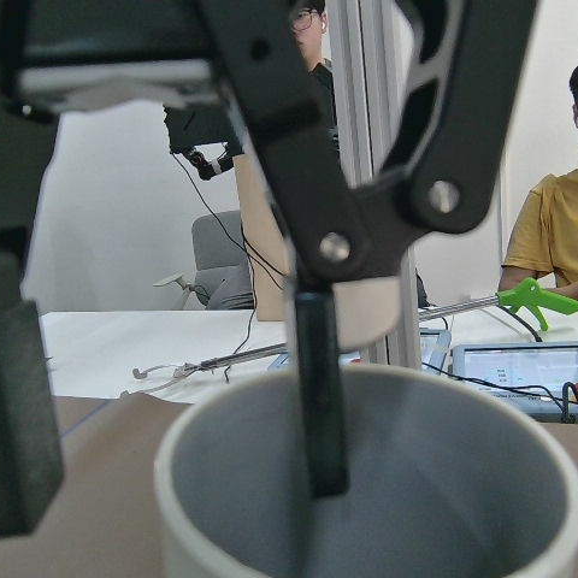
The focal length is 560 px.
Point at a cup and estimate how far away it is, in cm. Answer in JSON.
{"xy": [464, 488], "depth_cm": 14.0}
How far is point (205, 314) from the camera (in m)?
1.449
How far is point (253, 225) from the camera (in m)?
1.291
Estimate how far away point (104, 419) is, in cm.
70.9
